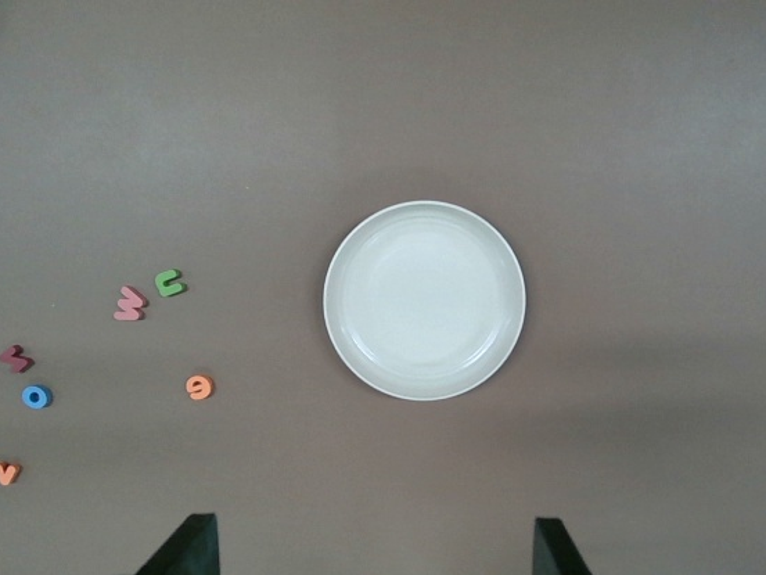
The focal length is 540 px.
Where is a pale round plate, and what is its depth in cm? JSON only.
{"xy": [423, 290], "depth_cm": 54.4}
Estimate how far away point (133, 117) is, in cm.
51.3
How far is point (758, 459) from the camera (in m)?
0.585
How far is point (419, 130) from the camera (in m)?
0.518
